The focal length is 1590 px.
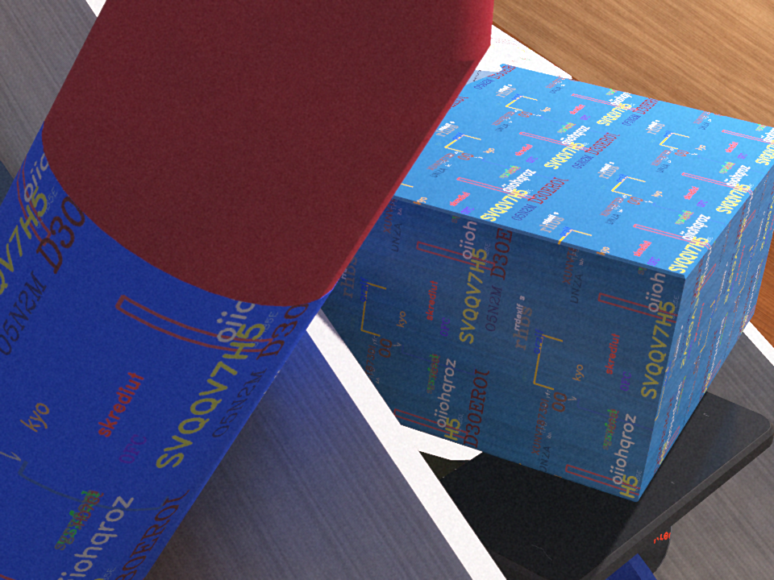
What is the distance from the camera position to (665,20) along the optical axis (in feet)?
3.87

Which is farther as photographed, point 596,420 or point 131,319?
point 596,420

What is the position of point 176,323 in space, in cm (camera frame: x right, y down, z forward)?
(-5.2, 0.8, 39.2)

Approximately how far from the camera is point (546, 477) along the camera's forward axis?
1.788 feet

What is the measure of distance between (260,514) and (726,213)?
17.5 cm

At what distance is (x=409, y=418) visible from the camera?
1.669 feet

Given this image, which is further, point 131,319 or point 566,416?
point 566,416

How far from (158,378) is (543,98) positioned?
246 mm

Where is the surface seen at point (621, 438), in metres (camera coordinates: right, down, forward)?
(0.071, 0.045, 0.479)

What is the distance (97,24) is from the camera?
1.276ft

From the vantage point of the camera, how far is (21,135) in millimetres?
593

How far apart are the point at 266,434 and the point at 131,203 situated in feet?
0.40

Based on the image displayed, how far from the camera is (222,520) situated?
0.49 metres

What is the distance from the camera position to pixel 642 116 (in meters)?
0.59

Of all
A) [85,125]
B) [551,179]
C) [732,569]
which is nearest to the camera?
[85,125]

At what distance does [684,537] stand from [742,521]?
3.0cm

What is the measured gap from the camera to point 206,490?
1.634ft

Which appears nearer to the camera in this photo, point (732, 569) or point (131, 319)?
point (131, 319)

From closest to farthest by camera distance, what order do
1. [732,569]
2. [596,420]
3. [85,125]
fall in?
1. [85,125]
2. [596,420]
3. [732,569]

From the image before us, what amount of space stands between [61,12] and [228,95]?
23.9 centimetres

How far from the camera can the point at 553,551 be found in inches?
19.97

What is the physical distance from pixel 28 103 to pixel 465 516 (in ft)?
0.74

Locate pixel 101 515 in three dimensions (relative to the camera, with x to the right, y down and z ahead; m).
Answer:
(-0.077, 0.061, 0.426)
